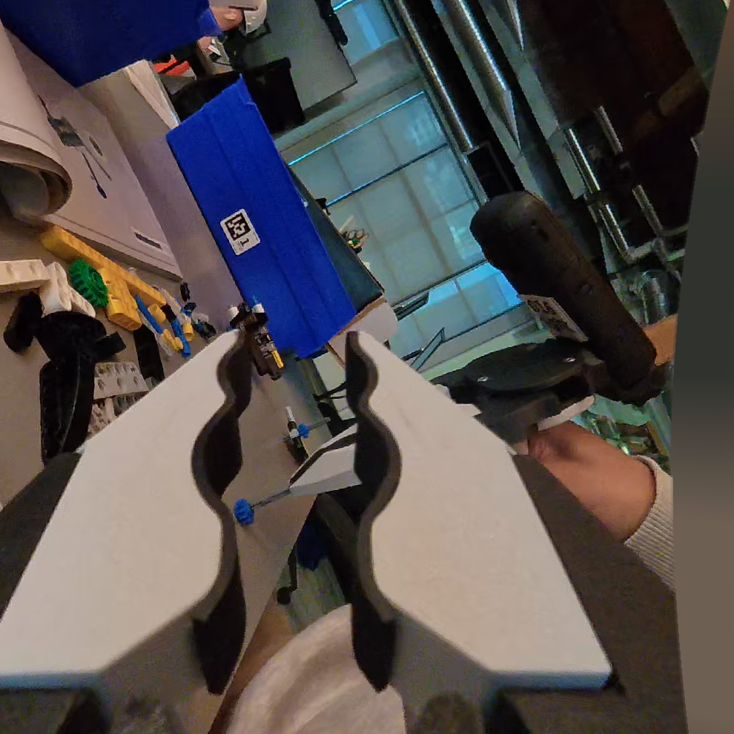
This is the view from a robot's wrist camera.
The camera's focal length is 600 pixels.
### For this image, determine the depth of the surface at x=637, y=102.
The distance between the lens and the surface at x=637, y=102 is 433 cm.

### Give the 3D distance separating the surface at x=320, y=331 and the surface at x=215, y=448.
The surface at x=320, y=331 and the surface at x=215, y=448 sit about 54 cm from each other.

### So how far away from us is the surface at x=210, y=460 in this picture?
Along the camera's viewing axis, the surface at x=210, y=460 is 9 cm out.

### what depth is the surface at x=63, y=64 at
In this image, the depth of the surface at x=63, y=64 is roughly 35 cm.

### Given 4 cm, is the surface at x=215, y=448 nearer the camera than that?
No.

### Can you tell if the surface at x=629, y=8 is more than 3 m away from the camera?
Yes.

